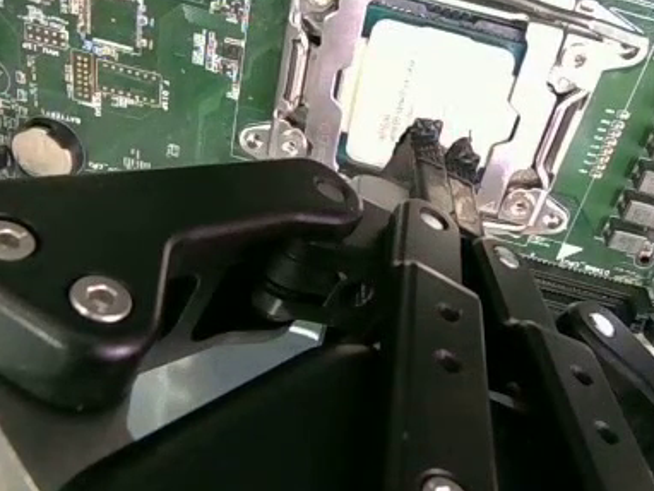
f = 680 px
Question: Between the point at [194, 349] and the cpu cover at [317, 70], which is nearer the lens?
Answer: the point at [194, 349]

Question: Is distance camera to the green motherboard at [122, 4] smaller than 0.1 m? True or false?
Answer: false

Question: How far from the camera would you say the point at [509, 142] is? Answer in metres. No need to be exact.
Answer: about 0.18 m

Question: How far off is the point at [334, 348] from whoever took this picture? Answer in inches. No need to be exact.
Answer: about 3 in

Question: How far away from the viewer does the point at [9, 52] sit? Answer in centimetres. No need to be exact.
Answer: about 21 cm

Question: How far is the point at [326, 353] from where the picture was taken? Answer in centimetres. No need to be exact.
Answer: about 9 cm

